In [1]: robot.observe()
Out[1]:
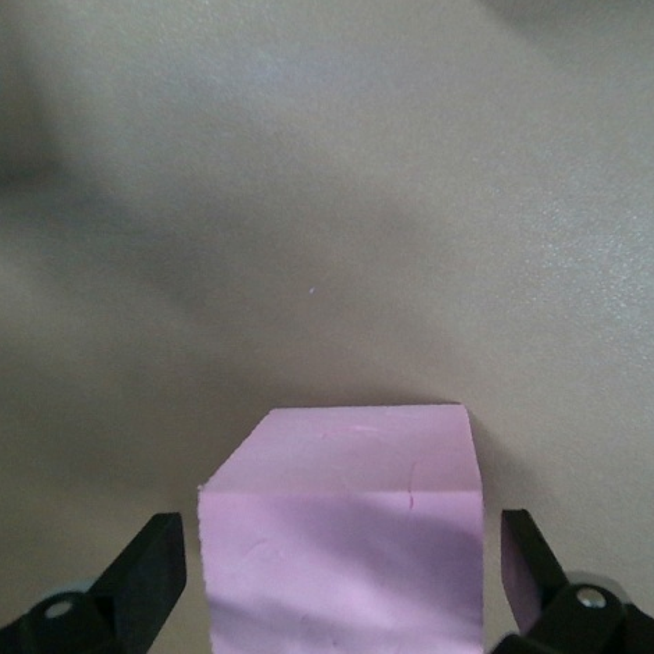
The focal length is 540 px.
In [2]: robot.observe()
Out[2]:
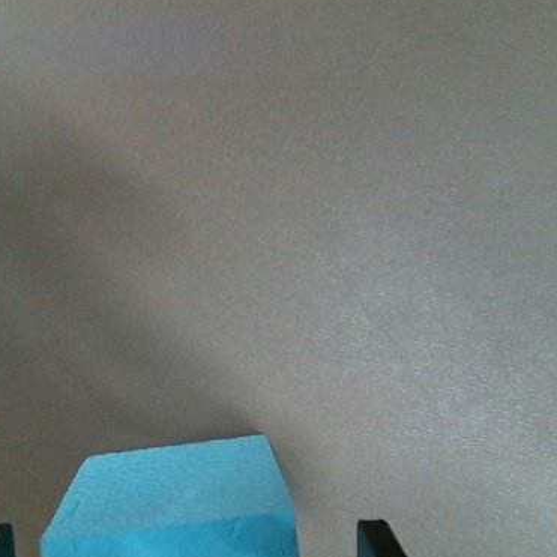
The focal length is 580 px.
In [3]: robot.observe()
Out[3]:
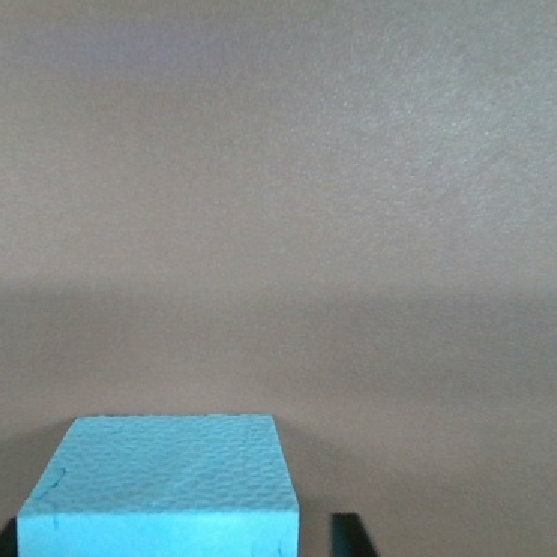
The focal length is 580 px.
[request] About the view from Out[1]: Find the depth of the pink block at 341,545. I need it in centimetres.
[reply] 11.7
